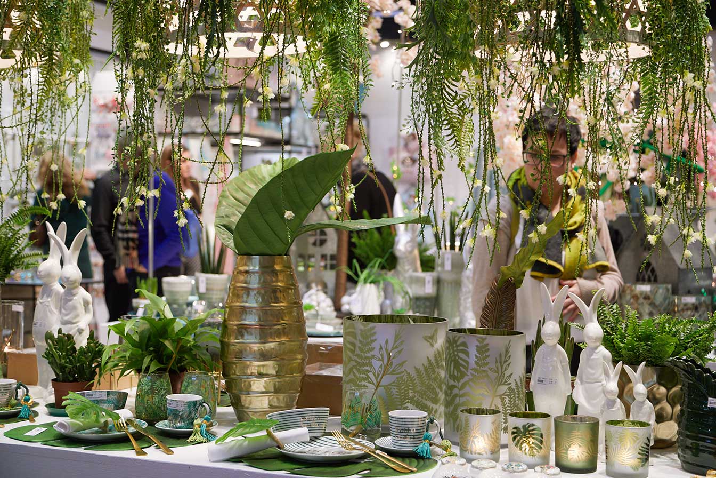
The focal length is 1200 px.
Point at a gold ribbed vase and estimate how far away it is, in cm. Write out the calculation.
Location: (262, 336)
Edges: (261, 416), (266, 256)
Span in pixels = sqrt((266 - 261)^2 + (416 - 256)^2) = 160 px
Physical span: about 35.0 cm
Depth = focal length * physical span / span in pixels = 1200 * 35.0 / 160 = 262.5 cm
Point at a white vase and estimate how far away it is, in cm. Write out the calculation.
Location: (483, 374)
Edges: (456, 440), (496, 329)
Span in pixels = sqrt((496 - 456)^2 + (440 - 329)^2) = 118 px
Physical span: about 24.4 cm
Depth = focal length * physical span / span in pixels = 1200 * 24.4 / 118 = 248.1 cm
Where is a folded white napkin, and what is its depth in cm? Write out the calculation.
Location: (253, 444)
Edges: (209, 453), (308, 433)
Span in pixels = sqrt((308 - 209)^2 + (453 - 433)^2) = 101 px
Physical span: about 20.2 cm
Depth = focal length * physical span / span in pixels = 1200 * 20.2 / 101 = 240.0 cm
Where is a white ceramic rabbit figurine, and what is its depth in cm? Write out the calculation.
Location: (48, 307)
Edges: (41, 394), (62, 222)
Span in pixels = sqrt((62 - 41)^2 + (394 - 222)^2) = 173 px
Physical span: about 42.2 cm
Depth = focal length * physical span / span in pixels = 1200 * 42.2 / 173 = 292.7 cm
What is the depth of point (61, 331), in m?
2.83
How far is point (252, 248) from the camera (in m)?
2.63
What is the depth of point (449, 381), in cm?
252.9
